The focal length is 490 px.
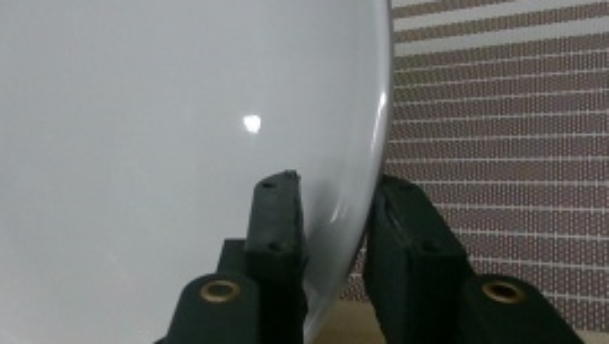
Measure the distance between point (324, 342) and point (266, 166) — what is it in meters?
0.119

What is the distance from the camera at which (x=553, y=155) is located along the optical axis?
0.224 metres

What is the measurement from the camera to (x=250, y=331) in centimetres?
6.1

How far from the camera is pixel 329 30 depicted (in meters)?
0.113

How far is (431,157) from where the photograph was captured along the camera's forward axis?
0.818 feet

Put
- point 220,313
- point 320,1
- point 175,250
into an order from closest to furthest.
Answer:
1. point 220,313
2. point 320,1
3. point 175,250

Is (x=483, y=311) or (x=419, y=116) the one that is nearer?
(x=483, y=311)

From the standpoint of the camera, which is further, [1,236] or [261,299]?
[1,236]

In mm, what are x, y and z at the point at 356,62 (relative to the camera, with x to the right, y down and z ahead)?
(11, -22, 102)

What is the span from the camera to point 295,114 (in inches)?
4.87

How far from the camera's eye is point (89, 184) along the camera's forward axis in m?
0.175

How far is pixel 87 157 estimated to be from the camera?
176 millimetres

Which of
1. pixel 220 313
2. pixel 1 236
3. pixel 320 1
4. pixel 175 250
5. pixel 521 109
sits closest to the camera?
pixel 220 313

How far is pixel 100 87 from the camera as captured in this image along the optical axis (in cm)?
17.6

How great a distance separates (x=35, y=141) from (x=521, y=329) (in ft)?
0.594

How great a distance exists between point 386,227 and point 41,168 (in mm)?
150

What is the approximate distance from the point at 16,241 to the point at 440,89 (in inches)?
8.47

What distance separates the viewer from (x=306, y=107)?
12.0 centimetres

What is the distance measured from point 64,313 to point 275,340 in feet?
0.408

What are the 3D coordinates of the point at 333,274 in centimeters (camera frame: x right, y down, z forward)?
(0.5, 1.9, 9.2)

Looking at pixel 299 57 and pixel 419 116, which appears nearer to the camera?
pixel 299 57

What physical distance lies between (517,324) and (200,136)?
113 millimetres

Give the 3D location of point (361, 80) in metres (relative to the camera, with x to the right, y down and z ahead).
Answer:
(0.011, -0.018, 0.096)
